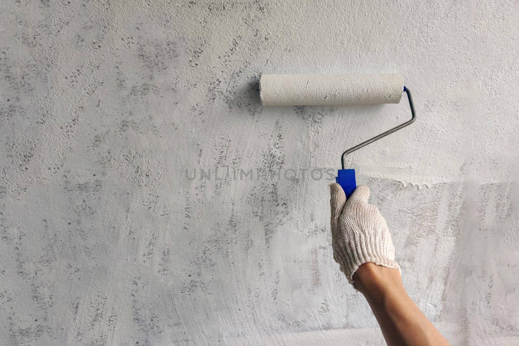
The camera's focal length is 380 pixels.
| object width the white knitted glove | 8.9 centimetres |
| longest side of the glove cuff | 8.8 centimetres |
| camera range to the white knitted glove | 59.0 centimetres |
